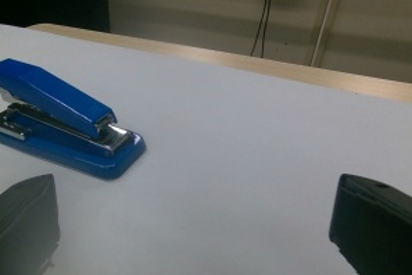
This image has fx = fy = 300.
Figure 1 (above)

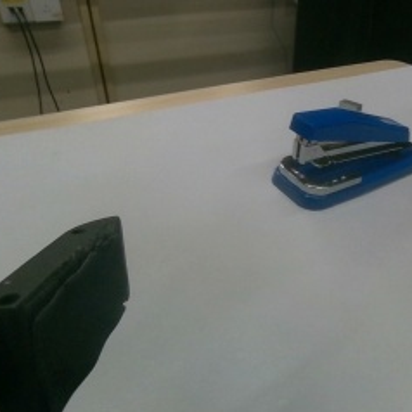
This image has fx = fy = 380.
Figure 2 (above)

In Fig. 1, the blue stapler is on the left.
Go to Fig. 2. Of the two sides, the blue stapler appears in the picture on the right.
